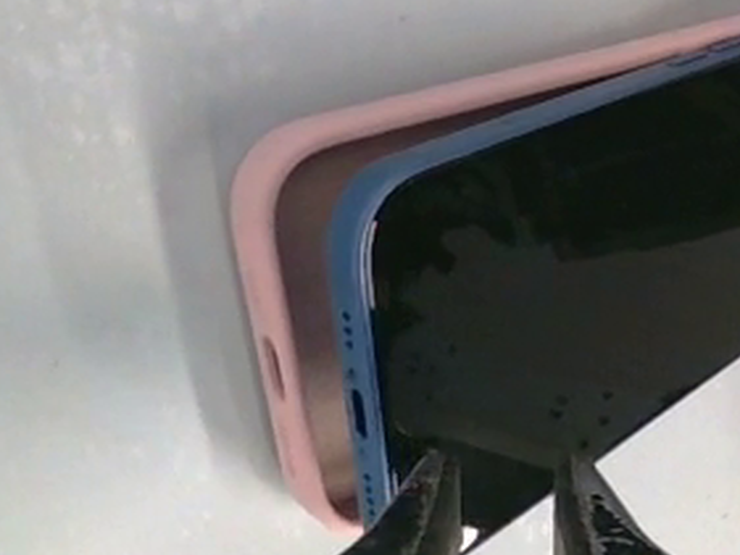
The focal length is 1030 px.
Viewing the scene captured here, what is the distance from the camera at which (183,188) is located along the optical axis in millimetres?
160

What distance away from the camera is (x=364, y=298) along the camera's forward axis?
6.29 inches

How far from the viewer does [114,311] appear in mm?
160

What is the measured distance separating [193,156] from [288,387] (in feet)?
0.129

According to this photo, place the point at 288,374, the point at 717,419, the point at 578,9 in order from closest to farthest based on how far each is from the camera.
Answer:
1. the point at 288,374
2. the point at 578,9
3. the point at 717,419

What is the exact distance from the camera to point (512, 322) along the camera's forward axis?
0.593ft

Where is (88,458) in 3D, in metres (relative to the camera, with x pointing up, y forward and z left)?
(-0.028, 0.165, 0.044)

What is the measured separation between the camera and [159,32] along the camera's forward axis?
0.151 meters

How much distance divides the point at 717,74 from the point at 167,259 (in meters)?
0.110

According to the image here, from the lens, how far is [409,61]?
0.174m

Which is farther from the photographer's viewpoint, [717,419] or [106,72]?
[717,419]

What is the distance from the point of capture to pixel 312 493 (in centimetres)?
18.0

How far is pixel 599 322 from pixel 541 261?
23 millimetres

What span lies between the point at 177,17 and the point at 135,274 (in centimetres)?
3.8

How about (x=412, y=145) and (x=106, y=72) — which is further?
(x=412, y=145)

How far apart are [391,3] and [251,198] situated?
3.9 cm

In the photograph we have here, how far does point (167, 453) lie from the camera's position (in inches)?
6.78

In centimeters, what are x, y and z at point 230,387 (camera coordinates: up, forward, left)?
(-1.8, 17.5, 2.3)

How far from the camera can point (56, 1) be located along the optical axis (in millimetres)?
143

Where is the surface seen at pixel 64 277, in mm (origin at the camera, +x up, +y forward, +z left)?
(0, 155, 43)

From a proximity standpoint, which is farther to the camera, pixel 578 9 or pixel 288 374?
pixel 578 9

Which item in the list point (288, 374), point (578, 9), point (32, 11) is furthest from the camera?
point (578, 9)

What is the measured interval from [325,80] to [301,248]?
0.027 meters
